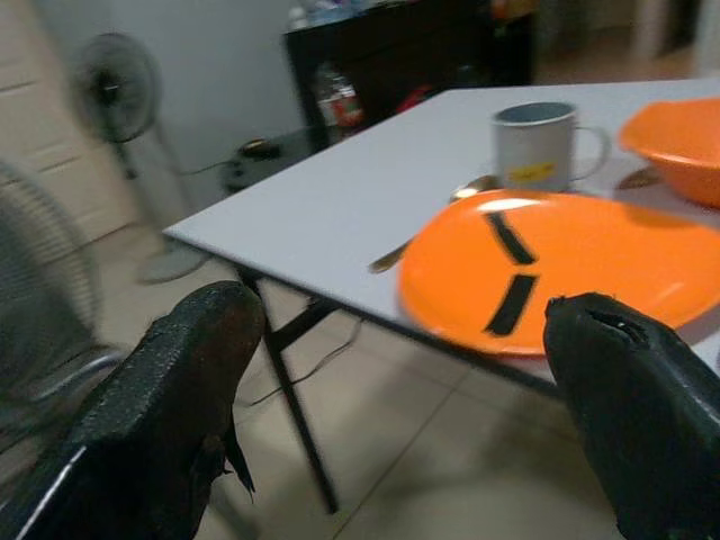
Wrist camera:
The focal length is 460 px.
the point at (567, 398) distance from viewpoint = 8.9 cm
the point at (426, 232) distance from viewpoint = 43.3 cm
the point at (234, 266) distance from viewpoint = 52.3 cm
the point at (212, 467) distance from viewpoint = 7.2 cm
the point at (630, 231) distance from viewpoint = 38.4 cm
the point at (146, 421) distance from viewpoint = 5.9 cm
